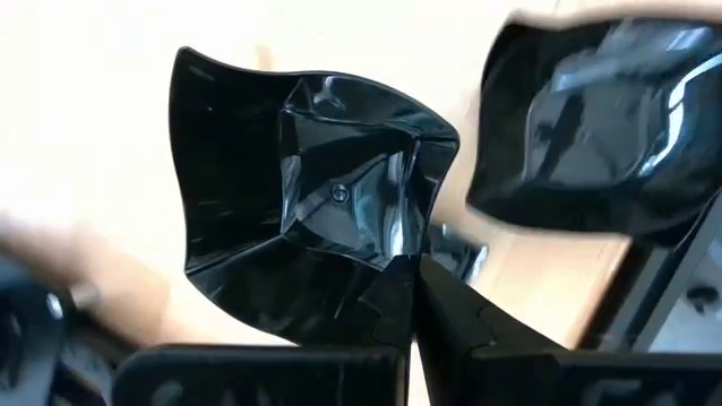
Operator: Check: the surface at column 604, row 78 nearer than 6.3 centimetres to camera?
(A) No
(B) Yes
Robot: (A)
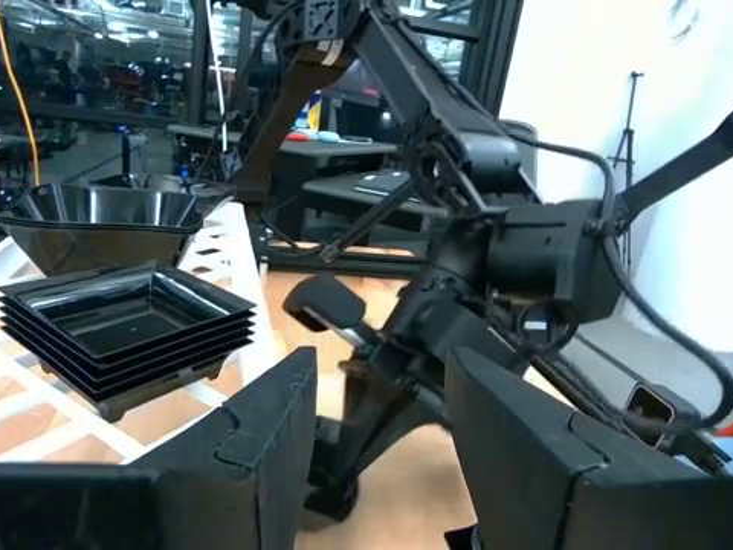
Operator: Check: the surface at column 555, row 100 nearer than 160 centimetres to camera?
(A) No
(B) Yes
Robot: (A)
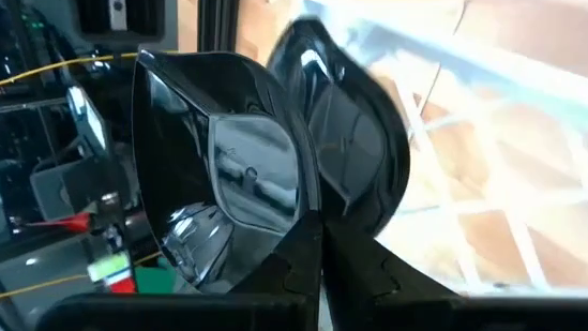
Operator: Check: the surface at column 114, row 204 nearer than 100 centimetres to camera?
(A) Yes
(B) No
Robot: (B)
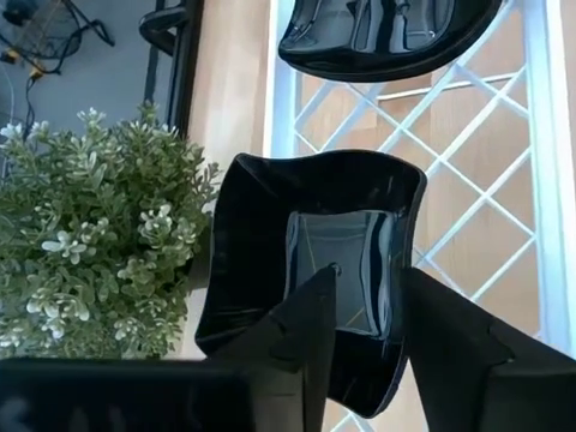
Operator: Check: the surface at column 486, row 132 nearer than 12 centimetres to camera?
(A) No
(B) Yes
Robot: (A)
